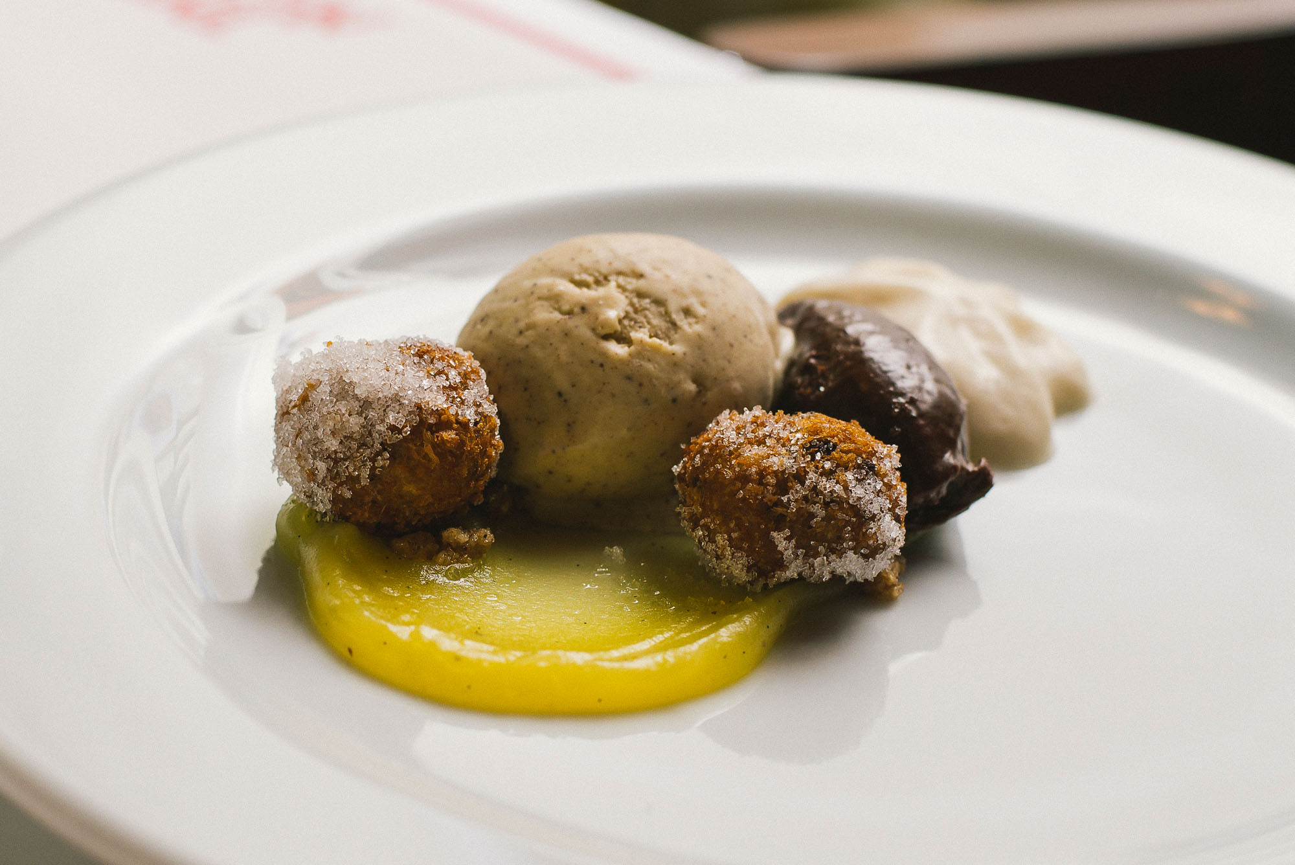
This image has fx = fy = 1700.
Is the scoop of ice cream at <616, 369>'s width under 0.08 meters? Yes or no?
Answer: Yes
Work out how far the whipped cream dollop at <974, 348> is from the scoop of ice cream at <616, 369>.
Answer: approx 7.7 centimeters
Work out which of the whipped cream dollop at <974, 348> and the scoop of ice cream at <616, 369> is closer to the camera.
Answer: The scoop of ice cream sits closer.
